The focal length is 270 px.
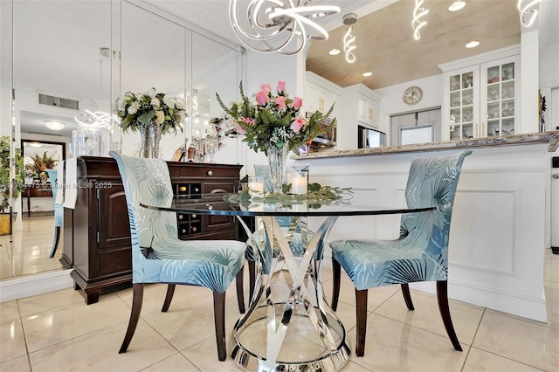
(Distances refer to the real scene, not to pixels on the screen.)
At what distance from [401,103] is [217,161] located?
3563 mm

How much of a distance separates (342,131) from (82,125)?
3.71 metres

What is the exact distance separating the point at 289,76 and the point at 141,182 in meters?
2.09

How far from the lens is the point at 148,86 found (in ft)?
8.57

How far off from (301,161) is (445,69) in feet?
9.89

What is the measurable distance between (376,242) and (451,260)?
2.63 ft

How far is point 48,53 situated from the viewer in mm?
2133

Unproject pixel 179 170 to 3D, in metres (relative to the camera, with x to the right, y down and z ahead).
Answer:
(-0.88, -0.13, 2.39)

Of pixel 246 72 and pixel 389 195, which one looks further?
pixel 246 72

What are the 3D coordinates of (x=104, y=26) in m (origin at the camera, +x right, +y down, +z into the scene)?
(-1.52, -1.39, 2.36)

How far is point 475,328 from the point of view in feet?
5.00

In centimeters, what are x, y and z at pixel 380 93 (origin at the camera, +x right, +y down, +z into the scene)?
(191, -176, 512)

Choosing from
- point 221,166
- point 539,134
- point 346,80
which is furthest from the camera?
point 346,80

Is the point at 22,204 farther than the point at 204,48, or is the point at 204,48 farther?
the point at 204,48

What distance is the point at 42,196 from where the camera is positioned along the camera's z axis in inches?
83.0

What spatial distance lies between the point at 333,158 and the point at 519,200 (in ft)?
4.48

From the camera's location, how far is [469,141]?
180cm

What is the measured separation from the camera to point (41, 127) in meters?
2.09

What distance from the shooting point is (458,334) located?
58.1 inches

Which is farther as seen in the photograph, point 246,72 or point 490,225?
point 246,72

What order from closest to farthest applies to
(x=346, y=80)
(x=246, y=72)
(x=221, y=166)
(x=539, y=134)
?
(x=539, y=134) < (x=221, y=166) < (x=246, y=72) < (x=346, y=80)

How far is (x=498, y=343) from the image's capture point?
138 centimetres

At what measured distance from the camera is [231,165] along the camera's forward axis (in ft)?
9.29
